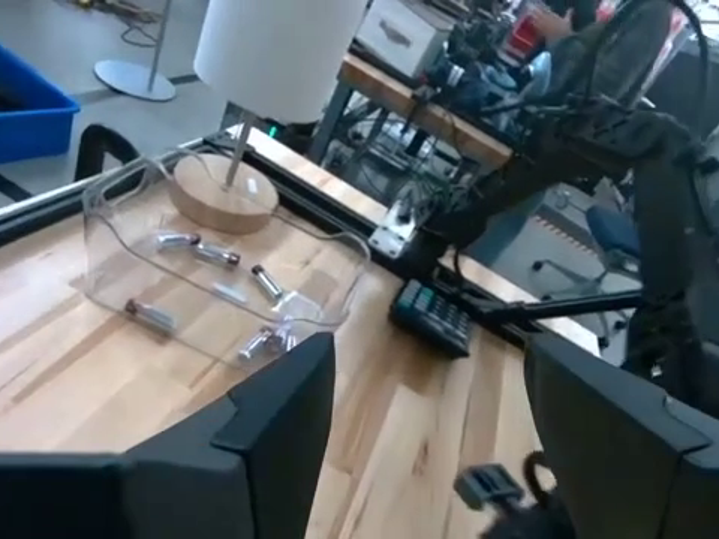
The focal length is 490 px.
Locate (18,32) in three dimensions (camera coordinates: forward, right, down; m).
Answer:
(2.795, -1.871, -1.309)

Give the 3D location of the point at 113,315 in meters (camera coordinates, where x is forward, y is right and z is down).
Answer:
(0.478, -0.235, 0.044)

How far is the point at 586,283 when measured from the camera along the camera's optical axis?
3.214 m

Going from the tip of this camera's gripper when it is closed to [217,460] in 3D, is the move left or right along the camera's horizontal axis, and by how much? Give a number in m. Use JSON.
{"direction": "left", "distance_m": 0.034}

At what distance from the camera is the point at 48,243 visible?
1.676ft

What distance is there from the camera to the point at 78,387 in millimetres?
412

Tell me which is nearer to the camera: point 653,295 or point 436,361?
point 653,295

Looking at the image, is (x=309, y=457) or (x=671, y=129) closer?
(x=309, y=457)

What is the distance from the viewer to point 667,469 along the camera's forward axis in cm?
5.8

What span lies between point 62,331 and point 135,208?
207 mm

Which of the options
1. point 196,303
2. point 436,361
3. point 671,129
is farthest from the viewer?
point 436,361

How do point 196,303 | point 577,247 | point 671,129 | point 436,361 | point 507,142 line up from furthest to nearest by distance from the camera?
point 577,247 → point 507,142 → point 436,361 → point 196,303 → point 671,129

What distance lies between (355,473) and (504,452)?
0.199 metres

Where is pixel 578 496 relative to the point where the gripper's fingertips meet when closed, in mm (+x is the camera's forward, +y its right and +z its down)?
(-28, 20, 19)

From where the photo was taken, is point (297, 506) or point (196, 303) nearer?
point (297, 506)

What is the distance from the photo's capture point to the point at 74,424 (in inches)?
15.26

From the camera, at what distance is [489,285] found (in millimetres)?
832

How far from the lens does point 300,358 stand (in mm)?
90

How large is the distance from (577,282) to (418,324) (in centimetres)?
290.9

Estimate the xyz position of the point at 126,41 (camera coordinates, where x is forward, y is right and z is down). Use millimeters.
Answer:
(3319, -1539, -1517)

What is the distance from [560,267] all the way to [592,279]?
277 mm

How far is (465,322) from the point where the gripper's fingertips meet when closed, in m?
0.587

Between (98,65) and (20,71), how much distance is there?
98.3 centimetres

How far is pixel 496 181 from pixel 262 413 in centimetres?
57.0

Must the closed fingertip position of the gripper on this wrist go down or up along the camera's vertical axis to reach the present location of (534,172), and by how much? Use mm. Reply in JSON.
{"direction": "up", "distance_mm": 127}

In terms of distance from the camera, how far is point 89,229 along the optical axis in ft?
1.516

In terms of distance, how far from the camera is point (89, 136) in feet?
2.070
